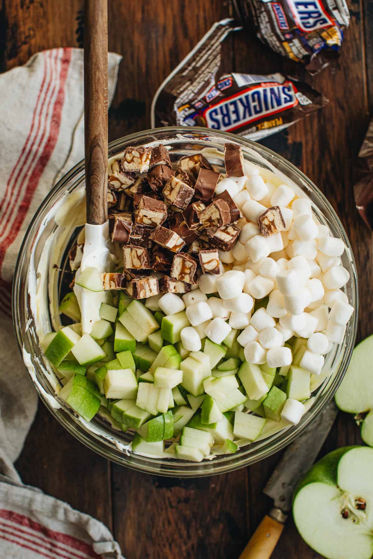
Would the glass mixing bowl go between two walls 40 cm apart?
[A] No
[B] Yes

B

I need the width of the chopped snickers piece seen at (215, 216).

1.6 cm.

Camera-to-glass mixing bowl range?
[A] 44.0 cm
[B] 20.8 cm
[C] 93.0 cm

A

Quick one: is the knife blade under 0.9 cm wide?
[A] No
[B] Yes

A

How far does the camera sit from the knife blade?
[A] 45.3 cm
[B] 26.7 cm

A

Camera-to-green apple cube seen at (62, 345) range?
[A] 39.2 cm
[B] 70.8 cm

A

